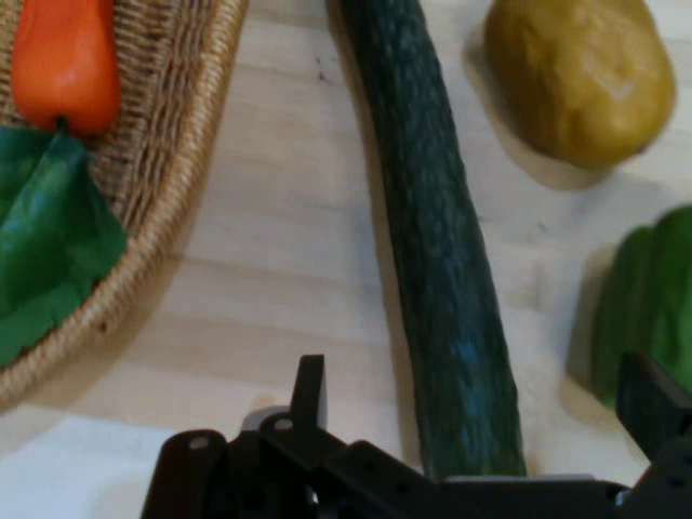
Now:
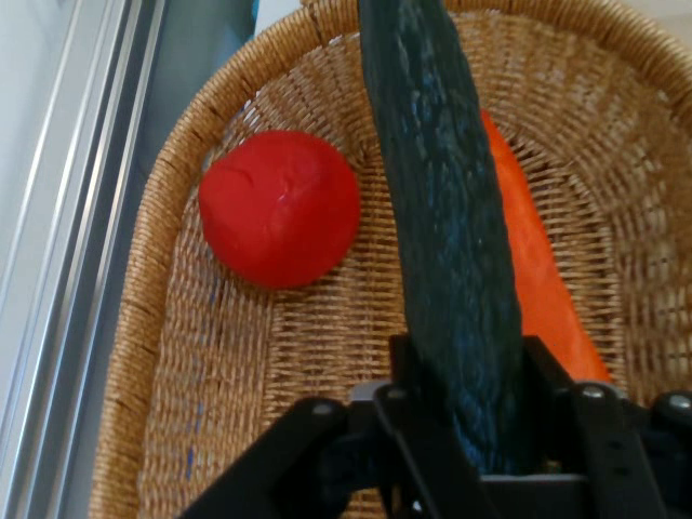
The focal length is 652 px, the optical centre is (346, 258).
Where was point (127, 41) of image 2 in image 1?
out of view
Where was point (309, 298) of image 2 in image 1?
out of view
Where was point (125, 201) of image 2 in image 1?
out of view
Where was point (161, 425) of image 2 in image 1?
out of view
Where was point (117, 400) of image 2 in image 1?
out of view
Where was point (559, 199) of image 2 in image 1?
out of view
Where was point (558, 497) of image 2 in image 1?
on the gripper
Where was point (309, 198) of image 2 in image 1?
out of view
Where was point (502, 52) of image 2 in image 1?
out of view
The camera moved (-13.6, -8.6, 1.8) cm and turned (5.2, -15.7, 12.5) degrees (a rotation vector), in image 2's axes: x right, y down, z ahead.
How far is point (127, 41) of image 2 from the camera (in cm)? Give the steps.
Match in image 1: out of view, so can't triangulate
Depth by eye ≈ 44.1 cm
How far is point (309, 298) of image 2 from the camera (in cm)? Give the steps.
Match in image 1: out of view, so can't triangulate
Depth by eye ≈ 34.7 cm
